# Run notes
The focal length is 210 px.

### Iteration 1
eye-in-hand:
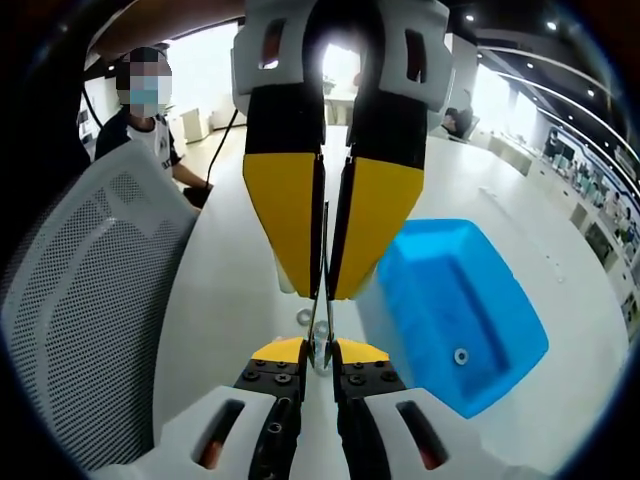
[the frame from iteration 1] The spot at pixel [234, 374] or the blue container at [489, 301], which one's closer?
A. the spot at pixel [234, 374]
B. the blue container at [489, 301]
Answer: A. the spot at pixel [234, 374]
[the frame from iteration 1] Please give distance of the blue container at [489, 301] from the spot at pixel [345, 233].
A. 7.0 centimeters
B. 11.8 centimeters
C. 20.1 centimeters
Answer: C. 20.1 centimeters

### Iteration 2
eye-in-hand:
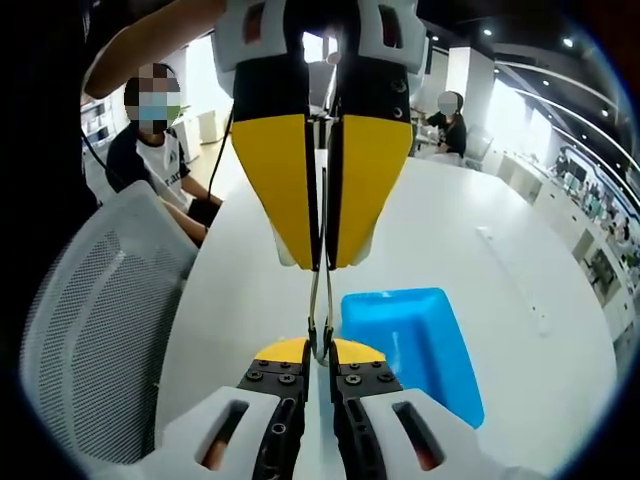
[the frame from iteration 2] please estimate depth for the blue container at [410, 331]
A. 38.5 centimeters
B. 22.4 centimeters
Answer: B. 22.4 centimeters
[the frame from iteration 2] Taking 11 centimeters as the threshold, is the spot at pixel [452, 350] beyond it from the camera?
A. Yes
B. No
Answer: A. Yes
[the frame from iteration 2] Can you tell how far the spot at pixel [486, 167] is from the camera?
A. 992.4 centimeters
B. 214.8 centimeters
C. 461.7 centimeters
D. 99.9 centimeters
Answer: B. 214.8 centimeters
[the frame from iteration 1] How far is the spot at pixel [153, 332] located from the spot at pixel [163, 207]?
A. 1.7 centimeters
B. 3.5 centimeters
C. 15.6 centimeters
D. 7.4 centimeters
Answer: C. 15.6 centimeters
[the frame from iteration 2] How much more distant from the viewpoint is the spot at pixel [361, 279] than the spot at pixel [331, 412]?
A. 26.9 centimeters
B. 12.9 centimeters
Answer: B. 12.9 centimeters
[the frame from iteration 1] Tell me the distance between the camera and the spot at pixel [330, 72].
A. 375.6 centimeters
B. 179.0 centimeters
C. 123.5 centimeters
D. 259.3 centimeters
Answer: D. 259.3 centimeters
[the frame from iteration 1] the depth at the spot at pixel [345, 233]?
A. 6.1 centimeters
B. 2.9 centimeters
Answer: A. 6.1 centimeters
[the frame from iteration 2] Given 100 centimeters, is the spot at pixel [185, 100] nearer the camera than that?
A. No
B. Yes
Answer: A. No
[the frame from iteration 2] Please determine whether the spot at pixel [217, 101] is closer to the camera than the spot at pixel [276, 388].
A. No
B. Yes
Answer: A. No
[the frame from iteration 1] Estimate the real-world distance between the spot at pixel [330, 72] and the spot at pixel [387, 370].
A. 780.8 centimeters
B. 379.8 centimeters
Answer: B. 379.8 centimeters
